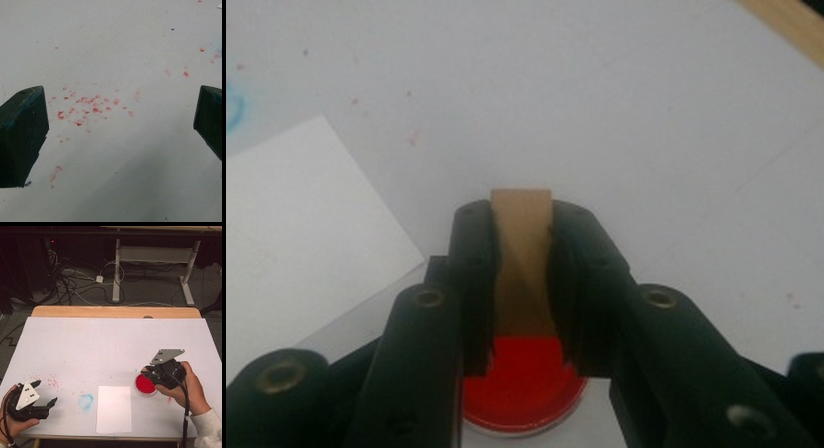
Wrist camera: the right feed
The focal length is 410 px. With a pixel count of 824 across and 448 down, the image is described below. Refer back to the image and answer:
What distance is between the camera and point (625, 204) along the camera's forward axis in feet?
0.790

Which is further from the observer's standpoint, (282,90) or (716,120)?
(716,120)

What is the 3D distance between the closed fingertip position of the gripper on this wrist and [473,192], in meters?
0.116

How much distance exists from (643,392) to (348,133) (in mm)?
211

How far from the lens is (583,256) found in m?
0.084

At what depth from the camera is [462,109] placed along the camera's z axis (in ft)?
0.806

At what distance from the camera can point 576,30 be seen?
0.975 feet

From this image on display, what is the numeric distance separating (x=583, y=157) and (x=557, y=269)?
0.545ft

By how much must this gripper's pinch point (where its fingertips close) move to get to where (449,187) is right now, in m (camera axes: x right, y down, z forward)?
(-0.040, -0.026, 0.108)

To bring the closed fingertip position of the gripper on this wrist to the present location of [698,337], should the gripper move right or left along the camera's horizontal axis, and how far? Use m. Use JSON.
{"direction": "right", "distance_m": 0.028}

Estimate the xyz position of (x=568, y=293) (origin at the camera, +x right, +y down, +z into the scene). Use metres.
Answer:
(0.009, 0.015, 0.086)

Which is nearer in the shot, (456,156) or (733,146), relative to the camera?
(456,156)

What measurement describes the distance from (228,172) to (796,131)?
1.173 feet

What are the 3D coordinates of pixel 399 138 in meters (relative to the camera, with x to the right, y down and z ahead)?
(-0.072, -0.049, 0.227)

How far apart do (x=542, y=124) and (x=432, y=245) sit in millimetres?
105

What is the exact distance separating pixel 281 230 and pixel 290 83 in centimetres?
9.7

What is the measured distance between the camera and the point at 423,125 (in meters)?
0.234

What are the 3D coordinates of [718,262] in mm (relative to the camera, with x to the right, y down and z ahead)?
(107, 21, 238)

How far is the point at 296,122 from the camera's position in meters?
0.218

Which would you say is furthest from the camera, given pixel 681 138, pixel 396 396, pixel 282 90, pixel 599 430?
pixel 681 138

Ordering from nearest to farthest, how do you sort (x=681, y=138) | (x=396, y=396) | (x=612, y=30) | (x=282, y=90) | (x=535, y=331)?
1. (x=396, y=396)
2. (x=535, y=331)
3. (x=282, y=90)
4. (x=681, y=138)
5. (x=612, y=30)

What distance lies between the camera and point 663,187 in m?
0.252

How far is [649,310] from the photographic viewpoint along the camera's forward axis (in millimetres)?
71

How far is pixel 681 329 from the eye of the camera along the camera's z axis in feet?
0.219

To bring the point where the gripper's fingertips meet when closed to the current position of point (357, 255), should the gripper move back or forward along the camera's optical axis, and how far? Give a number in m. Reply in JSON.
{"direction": "forward", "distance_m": 0.081}

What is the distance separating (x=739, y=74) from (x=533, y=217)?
281 millimetres
